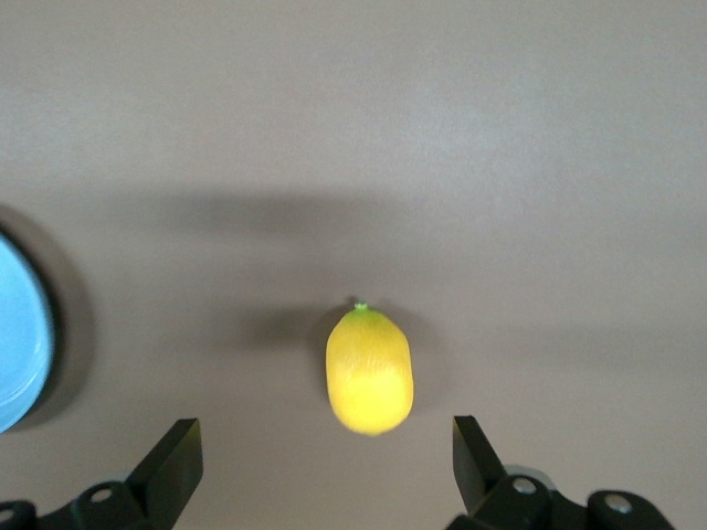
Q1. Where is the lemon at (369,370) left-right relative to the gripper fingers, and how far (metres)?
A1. Right 0.020 m

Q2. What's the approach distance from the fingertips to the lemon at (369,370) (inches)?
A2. Roughly 3.8 in

